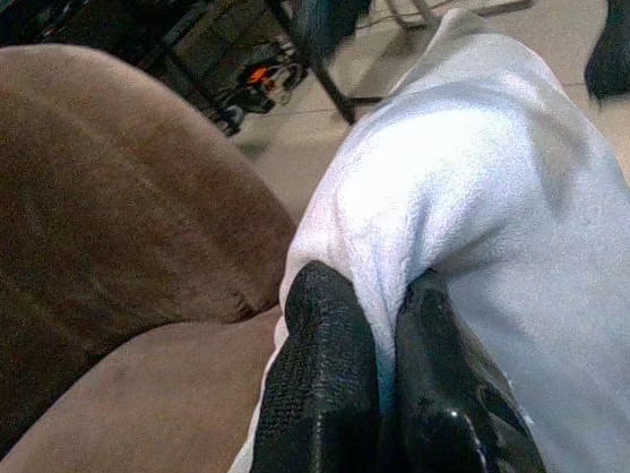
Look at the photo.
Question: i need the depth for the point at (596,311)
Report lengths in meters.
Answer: 0.110 meters

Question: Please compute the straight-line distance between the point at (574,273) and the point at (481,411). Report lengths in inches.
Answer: 2.7 inches

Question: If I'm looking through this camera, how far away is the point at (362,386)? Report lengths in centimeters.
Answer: 6.2 centimeters

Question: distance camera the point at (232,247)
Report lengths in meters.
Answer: 0.387 meters

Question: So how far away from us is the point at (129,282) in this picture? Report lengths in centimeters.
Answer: 44.0 centimeters

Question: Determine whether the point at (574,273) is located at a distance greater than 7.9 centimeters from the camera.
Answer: yes

